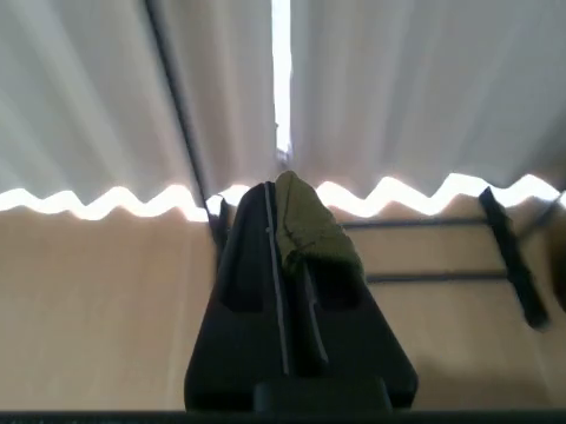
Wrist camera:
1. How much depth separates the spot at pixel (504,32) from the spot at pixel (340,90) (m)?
0.129 m
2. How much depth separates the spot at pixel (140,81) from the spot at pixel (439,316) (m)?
0.159 m
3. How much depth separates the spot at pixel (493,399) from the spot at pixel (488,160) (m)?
0.176 m
